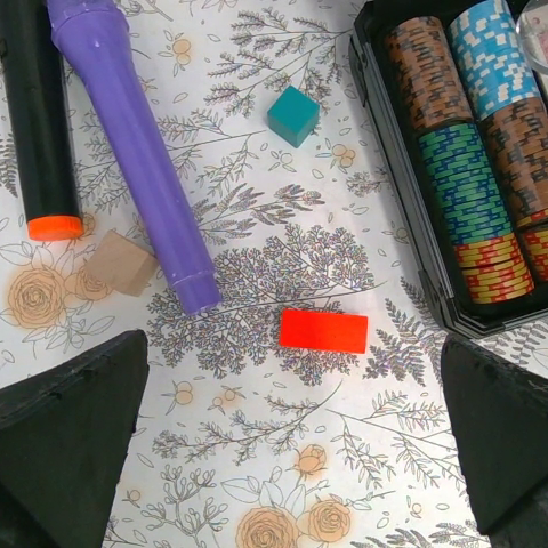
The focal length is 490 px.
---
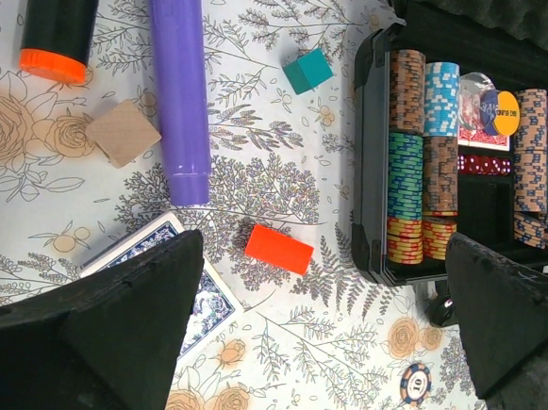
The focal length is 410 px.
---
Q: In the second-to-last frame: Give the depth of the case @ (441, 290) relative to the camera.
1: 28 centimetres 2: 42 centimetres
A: 1
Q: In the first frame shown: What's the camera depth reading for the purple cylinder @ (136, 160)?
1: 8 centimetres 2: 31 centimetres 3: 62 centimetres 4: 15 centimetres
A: 2
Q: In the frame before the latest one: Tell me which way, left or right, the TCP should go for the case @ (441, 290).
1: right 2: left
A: 1
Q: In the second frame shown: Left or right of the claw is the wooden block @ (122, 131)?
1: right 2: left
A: 2
